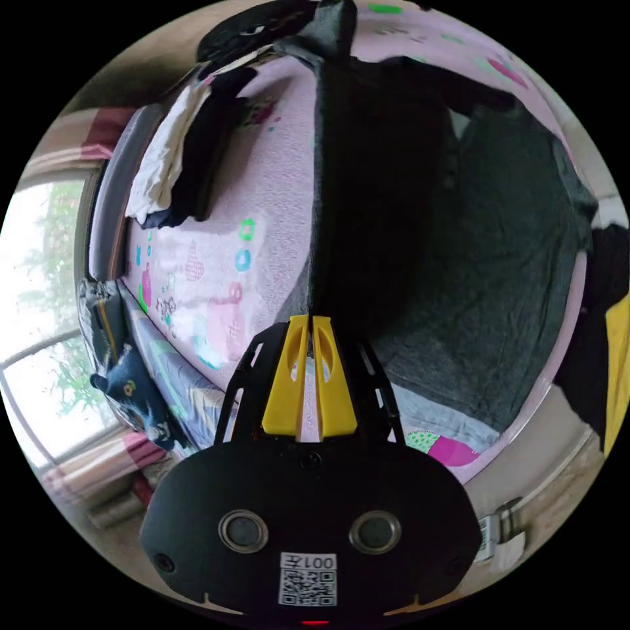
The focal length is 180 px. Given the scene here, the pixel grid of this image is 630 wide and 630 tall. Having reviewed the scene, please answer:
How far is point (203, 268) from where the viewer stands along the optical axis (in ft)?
1.09

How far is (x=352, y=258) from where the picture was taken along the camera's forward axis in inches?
8.49

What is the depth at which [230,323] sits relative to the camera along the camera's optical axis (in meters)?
0.33

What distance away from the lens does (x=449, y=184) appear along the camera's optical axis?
148 mm

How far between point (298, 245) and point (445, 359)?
24.7cm

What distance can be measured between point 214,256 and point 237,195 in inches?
4.80

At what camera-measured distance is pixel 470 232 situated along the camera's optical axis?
6.10 inches

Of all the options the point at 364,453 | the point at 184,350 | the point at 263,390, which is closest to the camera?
the point at 364,453

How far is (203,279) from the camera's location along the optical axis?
338 mm

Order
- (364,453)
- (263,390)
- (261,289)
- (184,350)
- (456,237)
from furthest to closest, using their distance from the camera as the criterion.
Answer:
(184,350) → (261,289) → (456,237) → (263,390) → (364,453)

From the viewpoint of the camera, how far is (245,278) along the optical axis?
0.29 metres

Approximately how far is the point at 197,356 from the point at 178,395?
172 mm

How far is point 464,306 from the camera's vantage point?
0.18 m

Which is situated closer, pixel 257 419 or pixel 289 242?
pixel 257 419

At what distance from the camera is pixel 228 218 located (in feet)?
0.92

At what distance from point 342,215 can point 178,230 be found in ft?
1.35

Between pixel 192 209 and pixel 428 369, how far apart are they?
478 mm

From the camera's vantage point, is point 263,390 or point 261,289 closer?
point 263,390

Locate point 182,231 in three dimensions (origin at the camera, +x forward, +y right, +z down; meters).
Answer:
(0.344, -0.327, -0.215)

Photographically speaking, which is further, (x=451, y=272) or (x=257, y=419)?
(x=451, y=272)

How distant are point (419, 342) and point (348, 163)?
0.803 feet

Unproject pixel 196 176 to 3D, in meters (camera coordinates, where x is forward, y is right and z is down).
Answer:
(0.229, -0.220, -0.262)

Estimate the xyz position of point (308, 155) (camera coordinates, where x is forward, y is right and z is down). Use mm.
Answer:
(205, -12, -240)
